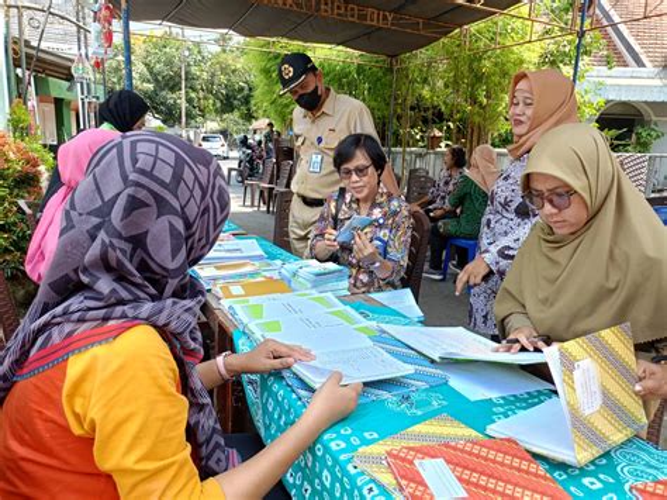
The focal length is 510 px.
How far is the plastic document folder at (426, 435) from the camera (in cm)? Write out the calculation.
Opposite edges: (353, 460), (482, 435)
True span ≈ 26.5 cm
Apparent span = √((482 − 353)² + (460 − 435)²) = 131 px
Depth = focal length × true span / apparent span = 510 × 26.5 / 131 = 103.2 cm
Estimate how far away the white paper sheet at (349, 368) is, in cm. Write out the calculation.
Opposite edges: (297, 376), (402, 361)
True span ≈ 26.4 cm
Apparent span = √((402 − 297)² + (376 − 361)²) = 106 px
Depth = focal length × true span / apparent span = 510 × 26.4 / 106 = 127.0 cm
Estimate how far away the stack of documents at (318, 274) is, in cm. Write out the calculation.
Opposite edges: (279, 274), (348, 277)
True span ≈ 28.4 cm
Apparent span = √((348 − 279)² + (277 − 274)²) = 69 px
Depth = focal length × true span / apparent span = 510 × 28.4 / 69 = 209.9 cm
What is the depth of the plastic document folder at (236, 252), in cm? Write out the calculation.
Opposite edges: (198, 262), (265, 257)
True span ≈ 34.8 cm
Apparent span = √((265 − 198)² + (262 − 257)²) = 67 px
Depth = focal length × true span / apparent span = 510 × 34.8 / 67 = 264.9 cm
